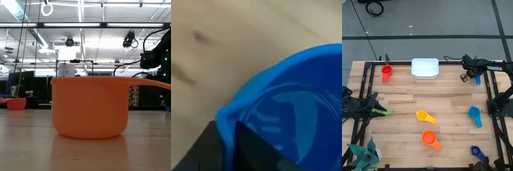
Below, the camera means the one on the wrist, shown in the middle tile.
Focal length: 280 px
dist the surface at column 172, row 104 to the surface at column 339, row 165?
[A] 7 in
[B] 3 in
[C] 2 in
[D] 1 in
Answer:
B
How much distance separates the camera from the surface at column 255, row 37?
[A] 6 in
[B] 3 in
Answer:
A
Is the surface at column 208, row 130 set back farther from the camera than the surface at column 314, row 167?
[A] Yes
[B] No
Answer:
B
From the surface at column 189, row 126, how far is the surface at column 255, row 37 in inches? Roughly is fine.
Answer:
2 in.
Depth to the surface at column 339, row 165, please.
[A] 6 in
[B] 3 in
Answer:
A
Tell me how far it is between the surface at column 314, row 167 and the surface at column 298, row 110. (in inches) Roughly is fine.
Answer:
1 in.
From where this photo was taken, how far away is the surface at column 298, row 110?
[A] 11 in
[B] 20 in
[C] 6 in
[D] 3 in
Answer:
C
How far off is the surface at column 189, row 126 from whoever took this picture in inches? Roughly is fine.
Answer:
5 in.
